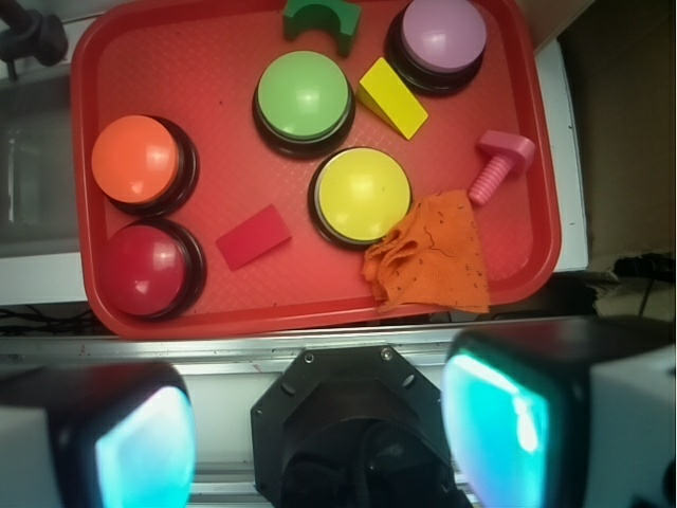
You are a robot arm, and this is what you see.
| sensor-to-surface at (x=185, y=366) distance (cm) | 27.9 |
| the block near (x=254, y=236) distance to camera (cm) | 29.4 |
